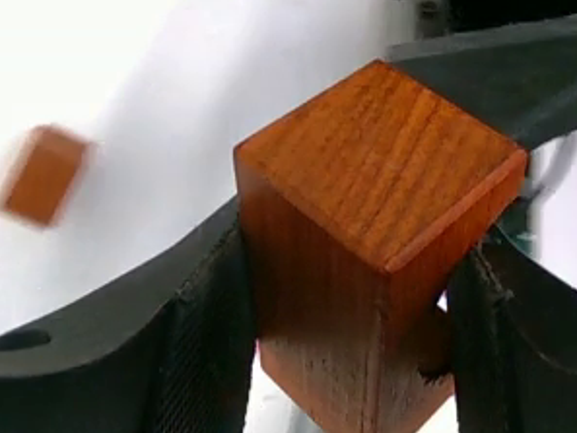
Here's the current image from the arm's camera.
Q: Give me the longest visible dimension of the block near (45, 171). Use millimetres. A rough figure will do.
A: Approx. 52 mm
